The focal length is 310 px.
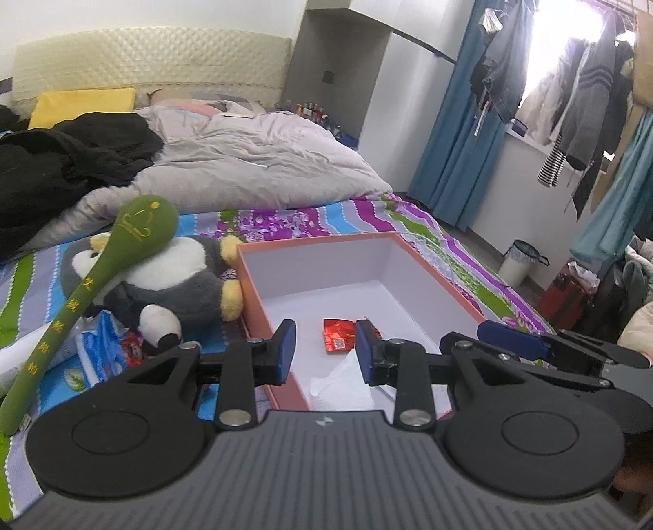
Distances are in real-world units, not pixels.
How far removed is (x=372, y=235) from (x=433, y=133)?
2075 mm

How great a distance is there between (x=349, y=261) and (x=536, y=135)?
4.558 ft

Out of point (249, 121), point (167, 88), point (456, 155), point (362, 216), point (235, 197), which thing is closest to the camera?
point (235, 197)

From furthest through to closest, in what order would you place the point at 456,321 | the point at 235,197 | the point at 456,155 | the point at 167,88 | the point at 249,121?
the point at 456,155 > the point at 167,88 > the point at 249,121 > the point at 235,197 > the point at 456,321

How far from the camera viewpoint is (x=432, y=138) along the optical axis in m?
2.256

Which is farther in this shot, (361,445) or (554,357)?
(554,357)

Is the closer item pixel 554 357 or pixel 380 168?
pixel 554 357

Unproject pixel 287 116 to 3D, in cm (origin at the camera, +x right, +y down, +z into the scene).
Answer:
(-17.5, -64.5, 130.2)

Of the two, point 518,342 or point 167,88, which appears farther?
point 167,88

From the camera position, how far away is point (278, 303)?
0.527 metres

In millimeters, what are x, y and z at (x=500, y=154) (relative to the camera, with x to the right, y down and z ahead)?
(1344, -778, 1976)

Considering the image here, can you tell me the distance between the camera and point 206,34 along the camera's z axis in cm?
136.3

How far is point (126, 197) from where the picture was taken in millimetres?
527

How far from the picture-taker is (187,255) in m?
0.420

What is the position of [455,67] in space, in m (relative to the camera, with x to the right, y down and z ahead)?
(1.010, -1.473, 1.896)

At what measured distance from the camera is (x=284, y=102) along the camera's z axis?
1.919 m

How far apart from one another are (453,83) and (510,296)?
78.37 inches

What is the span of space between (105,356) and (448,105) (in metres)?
2.536

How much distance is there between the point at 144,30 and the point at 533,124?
7.241ft

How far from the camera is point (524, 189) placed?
74.15 inches

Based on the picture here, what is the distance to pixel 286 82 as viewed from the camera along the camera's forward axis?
183.5 centimetres

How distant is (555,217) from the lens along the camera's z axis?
5.610 feet

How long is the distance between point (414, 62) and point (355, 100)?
513 millimetres
